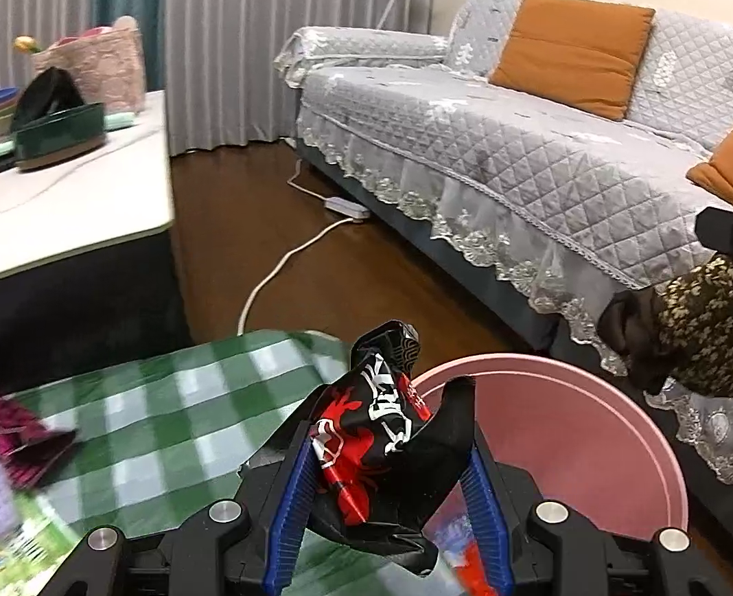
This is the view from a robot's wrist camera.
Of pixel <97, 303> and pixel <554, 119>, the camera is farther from pixel <554, 119>.
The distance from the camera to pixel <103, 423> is 9in.
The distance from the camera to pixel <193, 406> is 10in.
